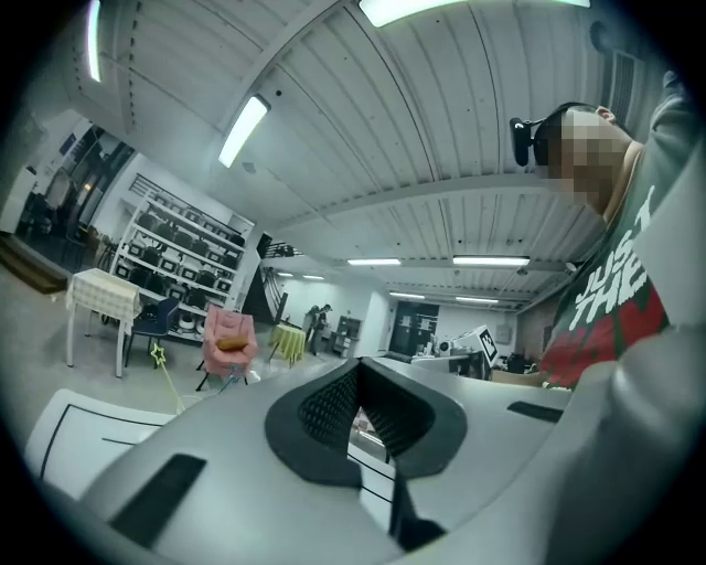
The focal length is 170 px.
Of pixel [340, 181] and pixel [444, 307], which has the smaller depth?
1: pixel [444, 307] 2: pixel [340, 181]

2

Along the viewing direction, how far away is pixel [357, 180]?
1: 1.29 m 2: 5.12 m 3: 3.24 m 4: 2.05 m

4

Of pixel [228, 319] and pixel [363, 227], which sits deeper in the scene?
1: pixel [363, 227] 2: pixel [228, 319]

1

What's the distance from my viewpoint to pixel [214, 238]?
1: 3.88 m 2: 1.46 m 3: 2.38 m 4: 0.89 m

3

From where this photo was taken, how far away is pixel [319, 264]?
1: 10.89 m 2: 4.96 m 3: 1.03 m 4: 2.26 m

2

Can you estimate how far pixel [228, 319] is from pixel [319, 264]?
1: 5.58 m 2: 1.95 m 3: 3.30 m 4: 1.15 m

3

